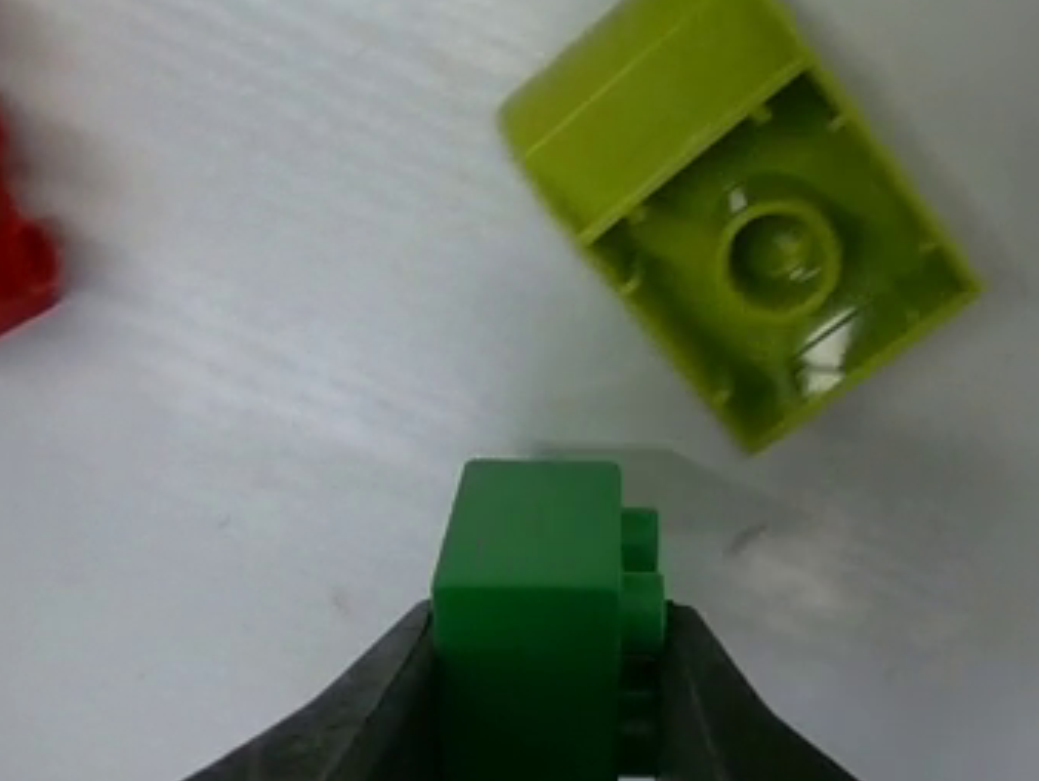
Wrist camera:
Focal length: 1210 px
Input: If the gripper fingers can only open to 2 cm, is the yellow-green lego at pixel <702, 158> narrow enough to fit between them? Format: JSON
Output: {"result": false}
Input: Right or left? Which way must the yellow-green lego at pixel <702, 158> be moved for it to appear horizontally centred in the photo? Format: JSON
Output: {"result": "left"}
